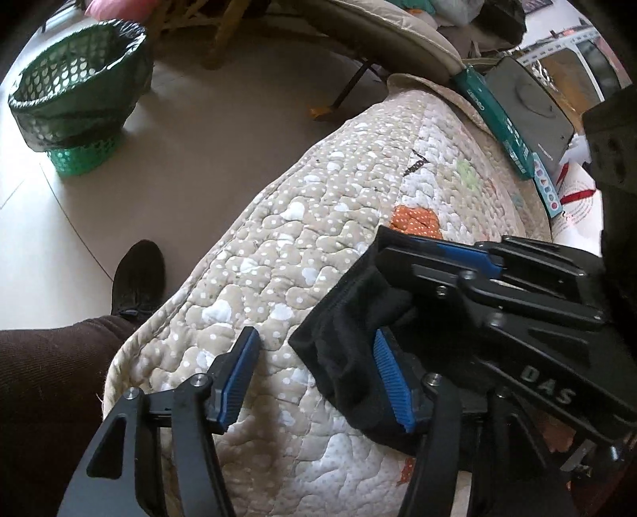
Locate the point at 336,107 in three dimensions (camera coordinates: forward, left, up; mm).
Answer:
(583, -54, 452)

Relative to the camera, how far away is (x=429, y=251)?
0.118 metres

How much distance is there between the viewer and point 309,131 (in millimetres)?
616

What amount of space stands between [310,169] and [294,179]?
0.069 feet

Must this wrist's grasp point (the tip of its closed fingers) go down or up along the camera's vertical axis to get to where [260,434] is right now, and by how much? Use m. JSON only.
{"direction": "down", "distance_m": 0.049}

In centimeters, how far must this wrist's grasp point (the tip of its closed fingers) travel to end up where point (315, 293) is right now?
2.3

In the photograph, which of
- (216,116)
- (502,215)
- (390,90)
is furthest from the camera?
(216,116)

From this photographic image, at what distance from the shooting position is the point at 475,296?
71 millimetres

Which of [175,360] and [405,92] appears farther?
[405,92]

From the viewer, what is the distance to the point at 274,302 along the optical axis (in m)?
0.136

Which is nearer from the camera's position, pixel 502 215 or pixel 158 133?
pixel 502 215

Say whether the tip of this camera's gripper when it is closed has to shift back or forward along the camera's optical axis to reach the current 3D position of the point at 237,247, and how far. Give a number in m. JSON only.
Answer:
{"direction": "forward", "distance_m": 0.025}

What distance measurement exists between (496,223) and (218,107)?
0.674 m

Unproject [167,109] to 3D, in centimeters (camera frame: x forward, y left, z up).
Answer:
(41.8, 36.3, 38.1)

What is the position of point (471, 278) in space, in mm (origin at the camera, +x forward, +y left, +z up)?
(79, -58, -4)

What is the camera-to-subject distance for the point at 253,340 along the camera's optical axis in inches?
4.25

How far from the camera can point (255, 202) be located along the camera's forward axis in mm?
180

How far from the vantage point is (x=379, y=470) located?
0.371 feet

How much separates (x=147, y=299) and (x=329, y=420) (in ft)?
1.027

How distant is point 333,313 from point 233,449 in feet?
0.298

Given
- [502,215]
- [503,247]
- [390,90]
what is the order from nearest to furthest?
[503,247]
[502,215]
[390,90]

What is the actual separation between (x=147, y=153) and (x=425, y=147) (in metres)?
0.516

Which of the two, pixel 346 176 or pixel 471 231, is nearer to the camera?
pixel 346 176

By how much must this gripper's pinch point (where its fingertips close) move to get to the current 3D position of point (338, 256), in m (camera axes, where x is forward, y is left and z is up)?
(0.026, -0.014, 0.042)

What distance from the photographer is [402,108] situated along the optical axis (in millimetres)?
304

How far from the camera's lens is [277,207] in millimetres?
175

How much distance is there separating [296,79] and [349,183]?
0.753 m
